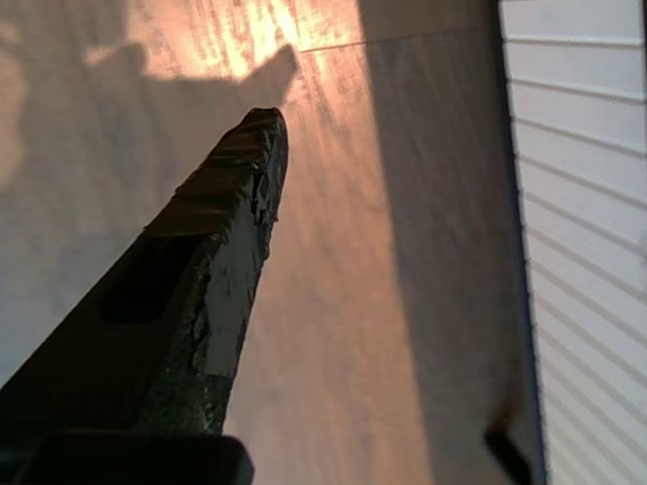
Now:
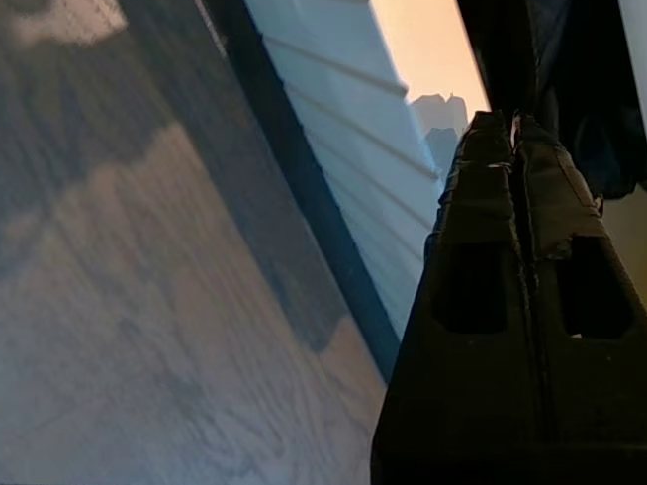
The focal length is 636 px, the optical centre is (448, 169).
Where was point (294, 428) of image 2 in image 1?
out of view
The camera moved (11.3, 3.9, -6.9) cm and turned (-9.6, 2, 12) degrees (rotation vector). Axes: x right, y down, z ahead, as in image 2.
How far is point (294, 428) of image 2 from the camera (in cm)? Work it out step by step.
Same point in image 1: out of view, so can't triangulate
Depth by eye ≈ 63.4 cm
